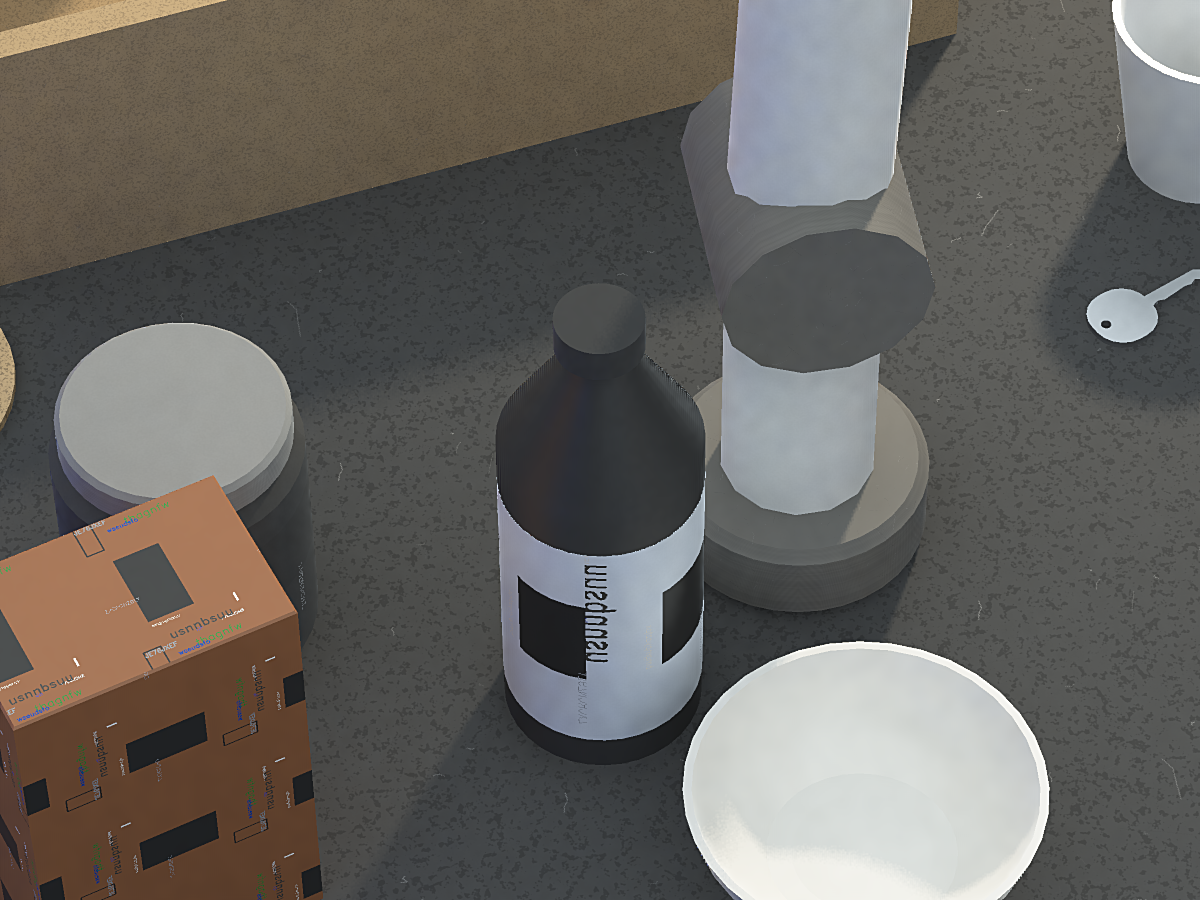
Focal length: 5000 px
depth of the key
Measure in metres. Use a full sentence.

Relative to the camera, the key sits at a depth of 1.87 m.

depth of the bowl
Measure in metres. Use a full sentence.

Relative to the camera, the bowl sits at a depth of 1.73 m.

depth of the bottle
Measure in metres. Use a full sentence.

Relative to the camera, the bottle sits at a depth of 1.64 m.

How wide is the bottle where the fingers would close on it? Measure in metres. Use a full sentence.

A grasp on the bottle requires a jaw opening of about 0.07 m.

